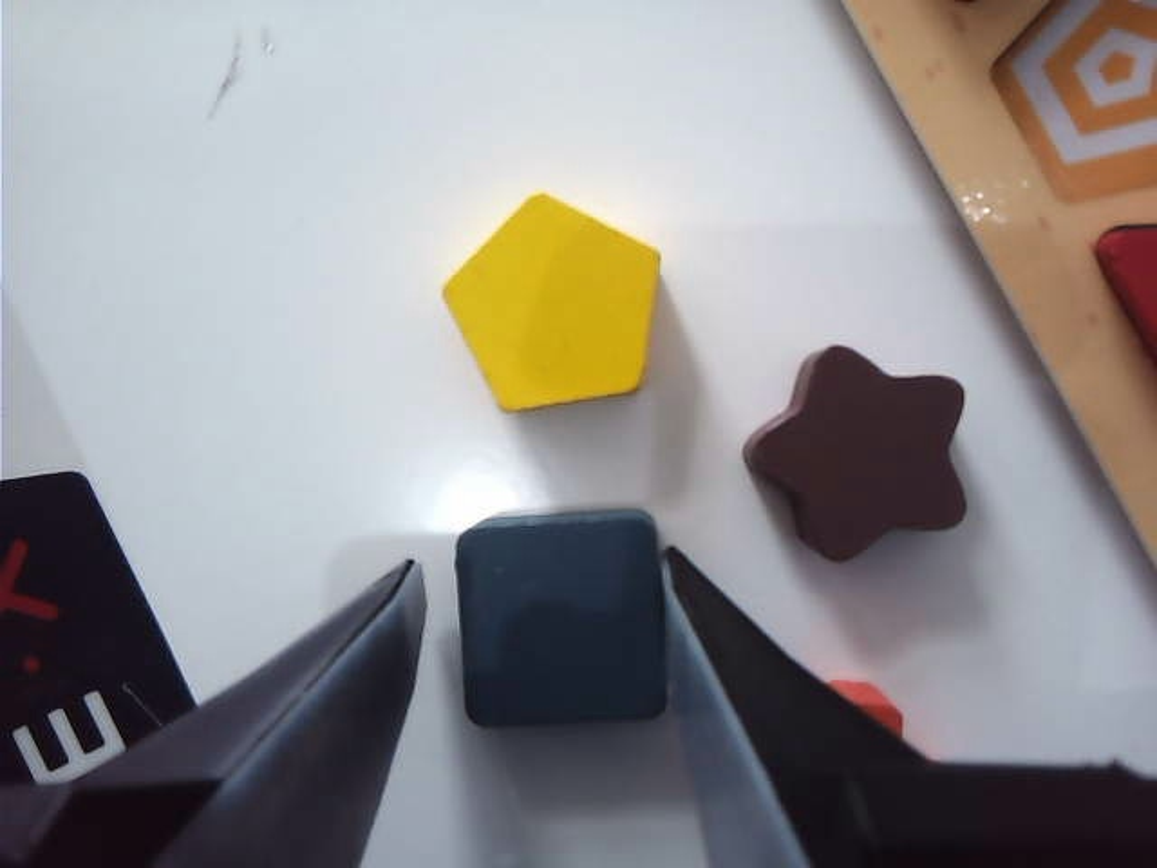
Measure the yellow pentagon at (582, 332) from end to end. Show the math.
True size ~ 3.4 cm
Opposite edges: (486, 239), (638, 386)
Size in the image = sqrt((638 - 486)**2 + (386 - 239)**2) = 211 px
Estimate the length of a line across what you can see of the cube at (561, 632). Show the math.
True size ~ 3.3 cm
Opposite edges: (555, 515), (567, 724)
Size in the image = sqrt((567 - 555)**2 + (724 - 515)**2) = 209 px
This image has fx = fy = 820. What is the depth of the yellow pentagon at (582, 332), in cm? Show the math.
Distance = focal length * true size / size in the image = 820 * 3.4 / 211 = 13.2 cm
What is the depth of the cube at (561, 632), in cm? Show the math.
Distance = focal length * true size / size in the image = 820 * 3.3 / 209 = 12.9 cm
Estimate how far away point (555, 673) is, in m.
0.128
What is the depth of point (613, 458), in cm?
14.7
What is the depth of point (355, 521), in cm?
15.0
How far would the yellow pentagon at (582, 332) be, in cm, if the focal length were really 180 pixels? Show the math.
Distance = focal length * true size / size in the image = 180 * 3.4 / 211 = 2.9 cm
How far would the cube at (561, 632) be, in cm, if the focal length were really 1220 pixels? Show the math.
Distance = focal length * true size / size in the image = 1220 * 3.3 / 209 = 19.3 cm
